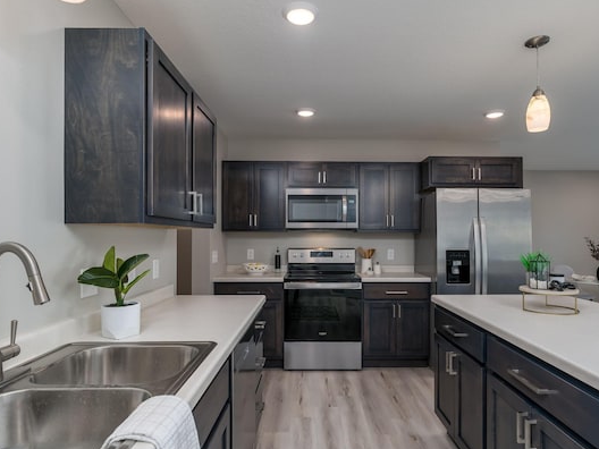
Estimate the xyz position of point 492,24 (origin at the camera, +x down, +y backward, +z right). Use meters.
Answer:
(-1.07, -1.88, 1.03)

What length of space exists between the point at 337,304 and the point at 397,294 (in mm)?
621

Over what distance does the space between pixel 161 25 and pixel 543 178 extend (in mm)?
6469

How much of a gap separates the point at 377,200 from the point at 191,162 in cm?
244

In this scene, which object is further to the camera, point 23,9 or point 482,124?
point 482,124

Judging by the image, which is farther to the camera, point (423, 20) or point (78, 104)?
point (423, 20)

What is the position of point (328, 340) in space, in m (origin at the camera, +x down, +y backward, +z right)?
(1.15, -3.50, 0.29)

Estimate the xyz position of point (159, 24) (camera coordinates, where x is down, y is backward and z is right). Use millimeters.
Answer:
(-1075, -1999, -748)

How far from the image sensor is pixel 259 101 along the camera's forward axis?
10.0 feet

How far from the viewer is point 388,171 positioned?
389 centimetres

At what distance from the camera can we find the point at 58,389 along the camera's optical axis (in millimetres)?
958

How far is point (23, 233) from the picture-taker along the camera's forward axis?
1264mm

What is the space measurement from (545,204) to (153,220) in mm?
6663

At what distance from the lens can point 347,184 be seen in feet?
12.7

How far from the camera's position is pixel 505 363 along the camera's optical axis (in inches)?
57.8

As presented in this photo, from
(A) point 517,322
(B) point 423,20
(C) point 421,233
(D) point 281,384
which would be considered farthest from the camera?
(C) point 421,233

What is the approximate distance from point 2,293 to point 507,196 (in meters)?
3.75

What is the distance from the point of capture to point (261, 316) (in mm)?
3486

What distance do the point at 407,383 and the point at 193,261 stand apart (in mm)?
2274

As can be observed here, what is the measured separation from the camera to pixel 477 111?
317 centimetres

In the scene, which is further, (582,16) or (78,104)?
(582,16)

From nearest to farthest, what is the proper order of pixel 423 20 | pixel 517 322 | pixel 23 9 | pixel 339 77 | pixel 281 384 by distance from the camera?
pixel 23 9 → pixel 517 322 → pixel 423 20 → pixel 339 77 → pixel 281 384

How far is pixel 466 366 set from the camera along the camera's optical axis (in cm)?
184
